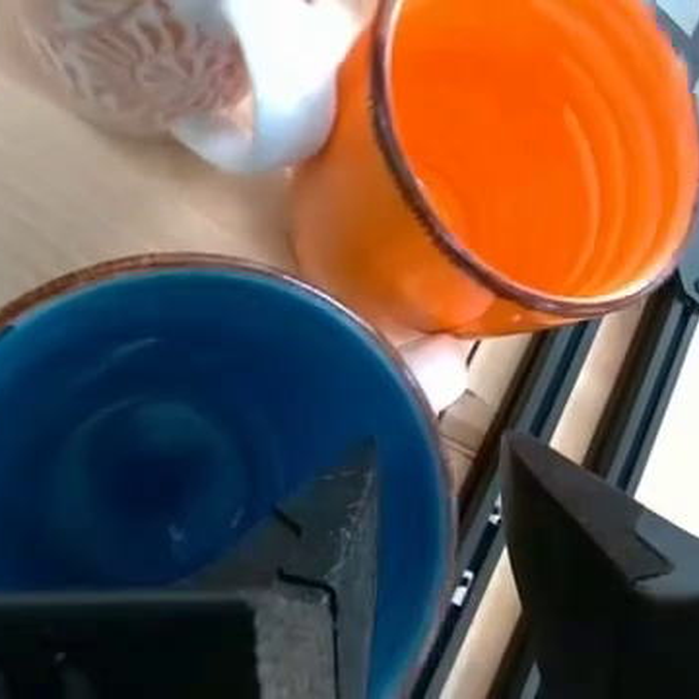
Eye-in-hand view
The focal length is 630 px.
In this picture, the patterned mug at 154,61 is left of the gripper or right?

left

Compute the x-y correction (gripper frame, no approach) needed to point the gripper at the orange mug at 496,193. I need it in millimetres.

right: 25 millimetres, up: 32 millimetres

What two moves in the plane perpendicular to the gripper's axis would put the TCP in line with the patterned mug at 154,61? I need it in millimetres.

left: 63 millimetres, up: 67 millimetres

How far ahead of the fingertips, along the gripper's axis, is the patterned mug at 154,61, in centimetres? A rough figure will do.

about 6 centimetres

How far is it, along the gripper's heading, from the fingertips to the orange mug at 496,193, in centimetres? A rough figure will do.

about 12 centimetres

